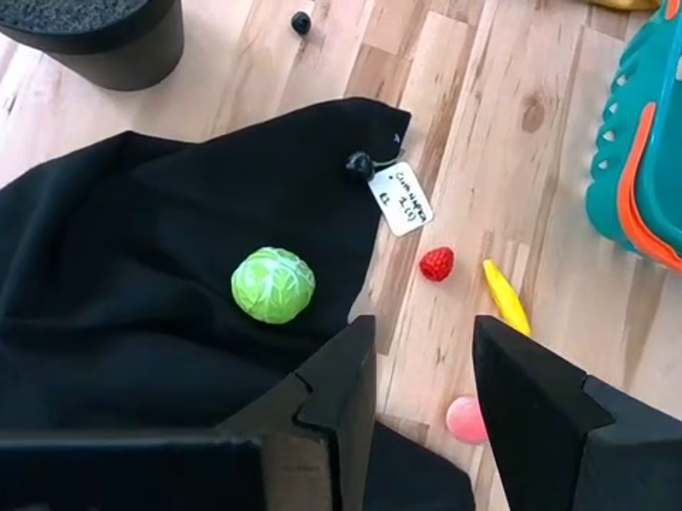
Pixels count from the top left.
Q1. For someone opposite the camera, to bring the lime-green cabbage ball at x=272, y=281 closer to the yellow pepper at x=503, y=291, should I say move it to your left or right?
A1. left

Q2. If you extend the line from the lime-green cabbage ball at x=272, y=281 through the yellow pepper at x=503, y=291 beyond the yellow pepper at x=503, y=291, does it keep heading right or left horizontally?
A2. right

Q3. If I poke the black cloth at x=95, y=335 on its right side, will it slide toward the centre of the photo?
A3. no

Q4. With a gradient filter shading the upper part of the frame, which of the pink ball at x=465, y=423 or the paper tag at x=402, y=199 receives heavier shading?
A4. the paper tag

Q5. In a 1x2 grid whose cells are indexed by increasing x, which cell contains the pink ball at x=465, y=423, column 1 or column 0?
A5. column 1

